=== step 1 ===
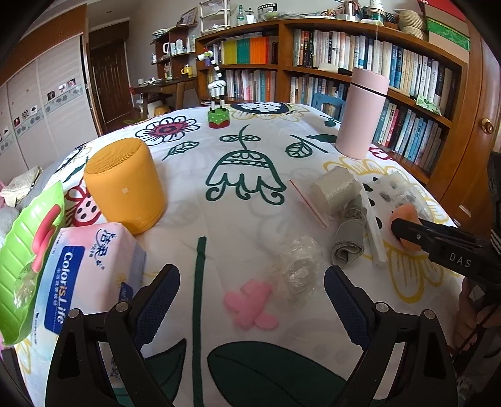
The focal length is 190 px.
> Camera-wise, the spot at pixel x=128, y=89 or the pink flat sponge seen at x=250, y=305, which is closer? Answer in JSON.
{"answer": "pink flat sponge seen at x=250, y=305"}
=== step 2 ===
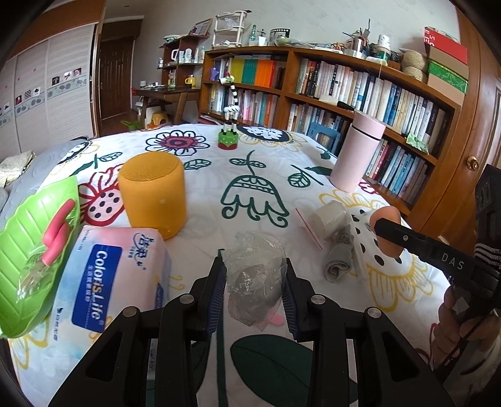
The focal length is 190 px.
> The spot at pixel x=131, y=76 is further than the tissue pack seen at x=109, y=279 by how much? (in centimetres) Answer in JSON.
{"answer_cm": 307.5}
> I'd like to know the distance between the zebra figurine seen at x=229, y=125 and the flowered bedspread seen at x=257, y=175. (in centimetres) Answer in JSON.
{"answer_cm": 14.4}
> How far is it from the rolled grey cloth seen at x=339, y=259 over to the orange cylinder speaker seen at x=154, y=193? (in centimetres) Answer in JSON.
{"answer_cm": 19.5}
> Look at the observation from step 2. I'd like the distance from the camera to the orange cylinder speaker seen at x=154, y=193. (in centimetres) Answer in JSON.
{"answer_cm": 15.3}
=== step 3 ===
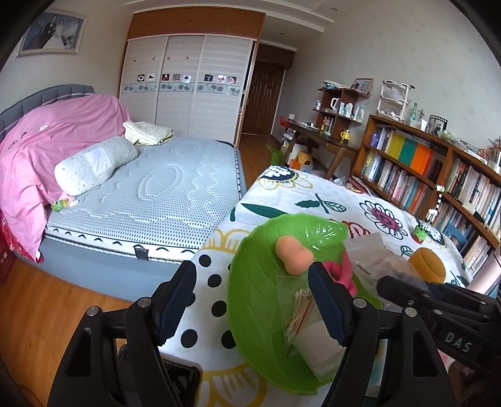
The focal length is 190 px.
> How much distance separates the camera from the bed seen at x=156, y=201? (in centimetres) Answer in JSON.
{"answer_cm": 87.0}
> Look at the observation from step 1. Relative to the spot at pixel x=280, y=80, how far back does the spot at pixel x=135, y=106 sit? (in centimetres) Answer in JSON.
{"answer_cm": 271.8}
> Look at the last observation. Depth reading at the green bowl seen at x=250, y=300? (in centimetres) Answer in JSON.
{"answer_cm": 18.3}
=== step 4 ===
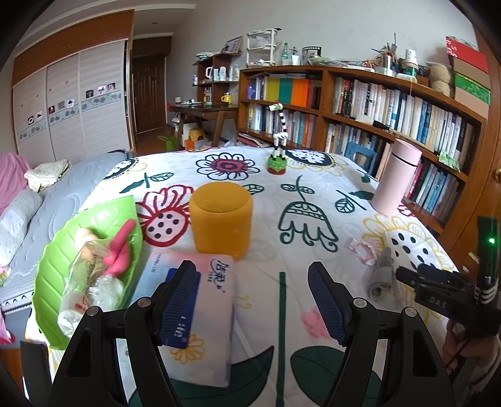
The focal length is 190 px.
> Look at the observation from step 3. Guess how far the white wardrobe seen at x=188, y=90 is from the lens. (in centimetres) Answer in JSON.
{"answer_cm": 258.5}
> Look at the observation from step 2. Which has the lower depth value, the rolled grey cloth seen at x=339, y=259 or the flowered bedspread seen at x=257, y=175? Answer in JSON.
{"answer": "rolled grey cloth"}
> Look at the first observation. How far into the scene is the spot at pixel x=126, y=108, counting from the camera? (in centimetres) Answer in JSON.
{"answer_cm": 357.0}
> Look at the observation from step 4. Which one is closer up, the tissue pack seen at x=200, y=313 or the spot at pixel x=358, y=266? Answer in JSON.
{"answer": "tissue pack seen at x=200, y=313"}
